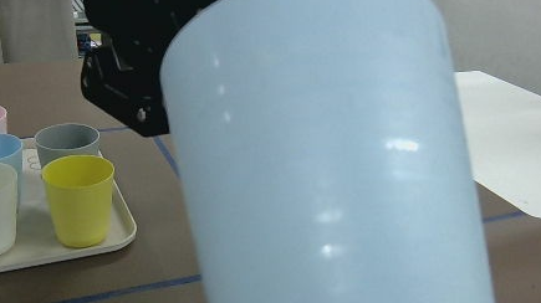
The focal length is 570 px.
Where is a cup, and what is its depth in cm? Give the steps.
Pixel: (78, 181)
Opposite edges: (78, 155), (78, 247)
Span in the image = 247 - 155 = 92 px
Actual span ~ 10.3 cm
Depth = focal length * actual span / span in the image = 570 * 10.3 / 92 = 63.8 cm
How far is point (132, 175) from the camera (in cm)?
79.5
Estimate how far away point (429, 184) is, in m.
0.132
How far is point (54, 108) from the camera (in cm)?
100.3
